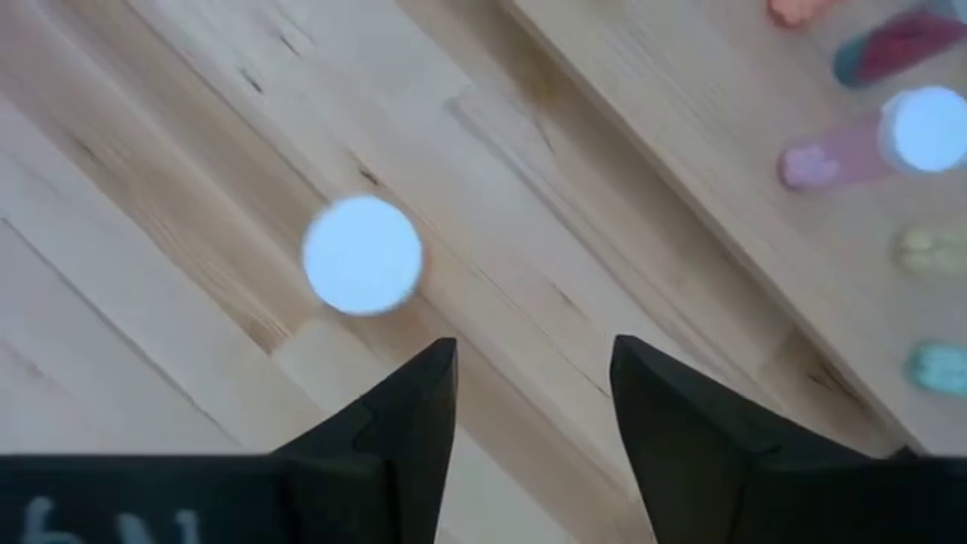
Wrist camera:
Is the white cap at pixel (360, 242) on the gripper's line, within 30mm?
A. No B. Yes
A
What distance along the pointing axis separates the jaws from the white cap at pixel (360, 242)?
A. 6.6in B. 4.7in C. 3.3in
C
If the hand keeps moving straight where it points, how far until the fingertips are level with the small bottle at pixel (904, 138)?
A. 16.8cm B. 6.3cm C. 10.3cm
B
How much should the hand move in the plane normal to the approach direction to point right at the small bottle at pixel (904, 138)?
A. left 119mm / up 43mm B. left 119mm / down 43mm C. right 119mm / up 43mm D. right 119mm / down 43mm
C
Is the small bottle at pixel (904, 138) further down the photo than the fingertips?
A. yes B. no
B
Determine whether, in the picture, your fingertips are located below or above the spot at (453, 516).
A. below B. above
B
